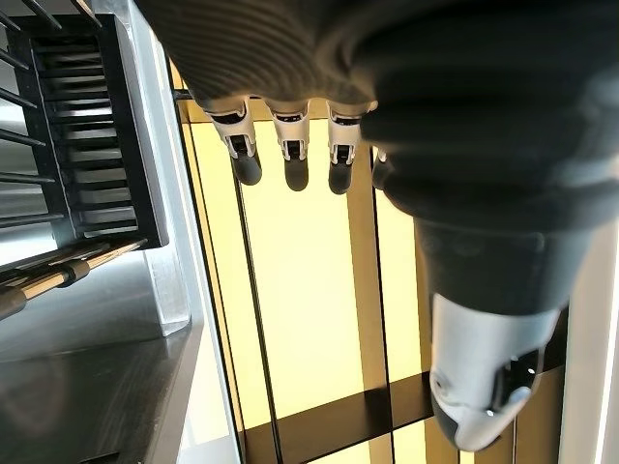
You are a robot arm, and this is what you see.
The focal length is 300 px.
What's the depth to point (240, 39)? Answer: 6.4 cm
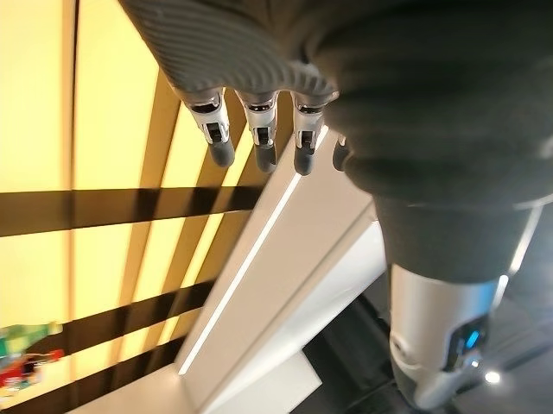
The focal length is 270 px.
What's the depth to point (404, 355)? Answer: 8.1 cm
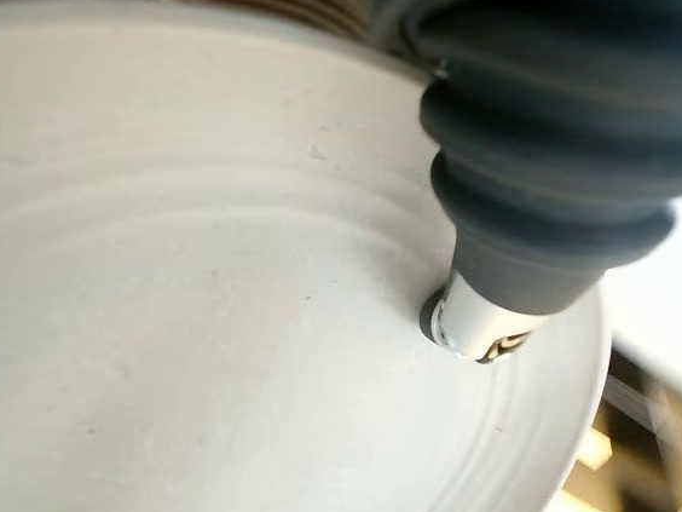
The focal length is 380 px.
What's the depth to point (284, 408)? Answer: 10.5 cm
